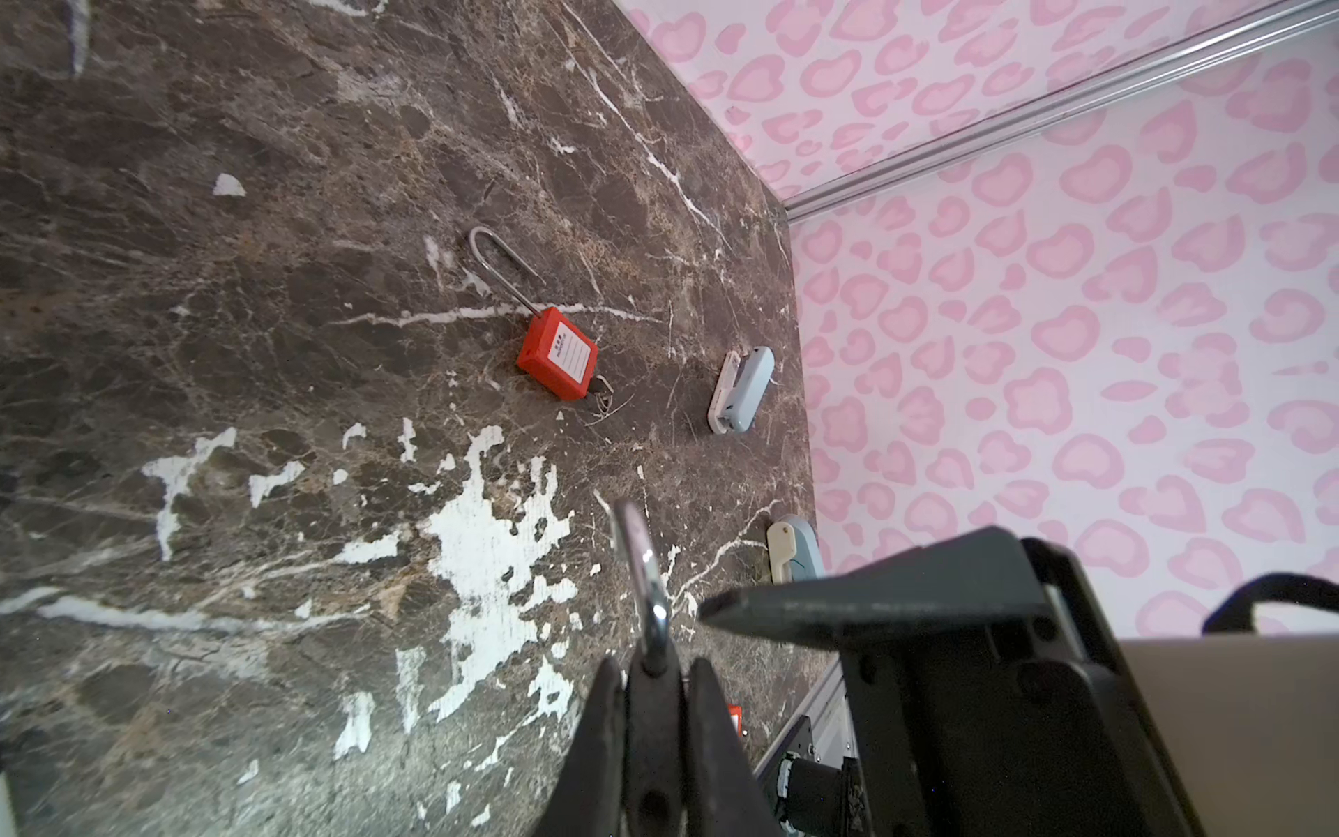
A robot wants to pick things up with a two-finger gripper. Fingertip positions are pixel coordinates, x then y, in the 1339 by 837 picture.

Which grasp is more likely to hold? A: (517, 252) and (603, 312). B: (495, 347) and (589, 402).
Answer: B

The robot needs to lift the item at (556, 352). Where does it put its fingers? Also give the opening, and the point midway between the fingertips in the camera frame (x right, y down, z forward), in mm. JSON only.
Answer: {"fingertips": [[524, 407], [574, 314]], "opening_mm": 81, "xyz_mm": [-66, -37, 312]}

